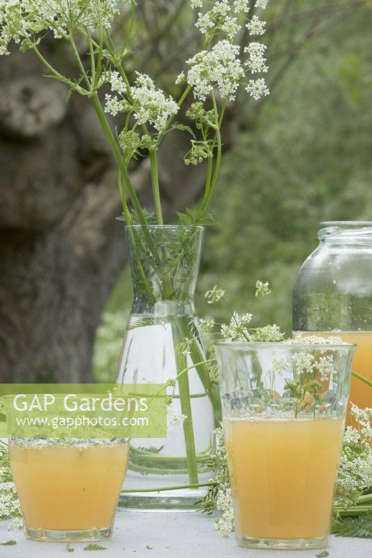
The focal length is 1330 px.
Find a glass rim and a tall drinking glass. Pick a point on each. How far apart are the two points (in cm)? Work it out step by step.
Glass rim: pixel (283, 345), depth ≈ 81.3 cm
Tall drinking glass: pixel (283, 438), depth ≈ 81.7 cm
Difference in the image plane ≈ 5.7 cm
Depth difference = 81.7 - 81.3 = 0.4 cm
Distance = √(difference in the image plane² + depth difference²) = √(5.7² + 0.4²) = 5.7 cm
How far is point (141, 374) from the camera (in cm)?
94.1
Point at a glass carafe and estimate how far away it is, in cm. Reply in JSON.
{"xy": [167, 363], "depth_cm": 94.1}
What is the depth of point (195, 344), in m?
0.95
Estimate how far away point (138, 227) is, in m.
0.93
